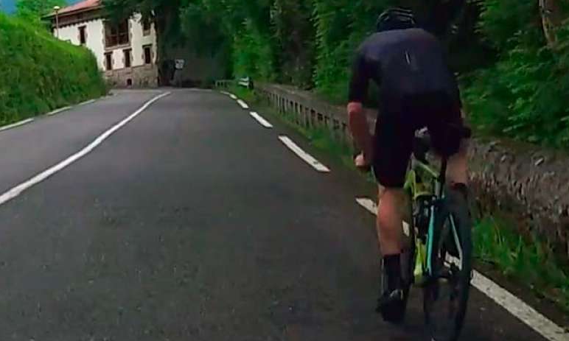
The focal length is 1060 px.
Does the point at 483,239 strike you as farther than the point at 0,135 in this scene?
No

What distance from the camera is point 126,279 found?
7.38 meters

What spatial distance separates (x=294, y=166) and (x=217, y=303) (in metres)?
9.09

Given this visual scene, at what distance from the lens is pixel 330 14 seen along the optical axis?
2176 cm

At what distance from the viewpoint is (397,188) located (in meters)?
5.84

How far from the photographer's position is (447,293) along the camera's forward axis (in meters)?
5.44

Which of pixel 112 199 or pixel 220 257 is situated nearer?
pixel 220 257

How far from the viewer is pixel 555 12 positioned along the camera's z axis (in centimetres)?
1078

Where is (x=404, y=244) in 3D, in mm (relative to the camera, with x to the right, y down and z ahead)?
(688, 423, 6067)

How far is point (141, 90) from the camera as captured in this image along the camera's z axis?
75.8 meters

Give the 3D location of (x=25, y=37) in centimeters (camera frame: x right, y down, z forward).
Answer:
(-932, -477, 3842)

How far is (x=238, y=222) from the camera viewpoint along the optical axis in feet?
33.2

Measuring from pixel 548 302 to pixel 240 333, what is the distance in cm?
213

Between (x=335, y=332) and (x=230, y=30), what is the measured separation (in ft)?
183

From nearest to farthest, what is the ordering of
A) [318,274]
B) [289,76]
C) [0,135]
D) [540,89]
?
[318,274], [540,89], [0,135], [289,76]

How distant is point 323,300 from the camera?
22.1 ft

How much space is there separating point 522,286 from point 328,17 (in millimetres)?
15316

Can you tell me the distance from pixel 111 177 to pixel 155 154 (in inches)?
156

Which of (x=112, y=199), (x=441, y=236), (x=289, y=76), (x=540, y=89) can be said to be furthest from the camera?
(x=289, y=76)

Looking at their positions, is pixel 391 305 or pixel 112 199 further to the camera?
pixel 112 199

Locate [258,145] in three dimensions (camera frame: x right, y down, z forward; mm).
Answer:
(-492, -471, 19999)

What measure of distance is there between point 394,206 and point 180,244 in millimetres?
3345

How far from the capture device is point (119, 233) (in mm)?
9401
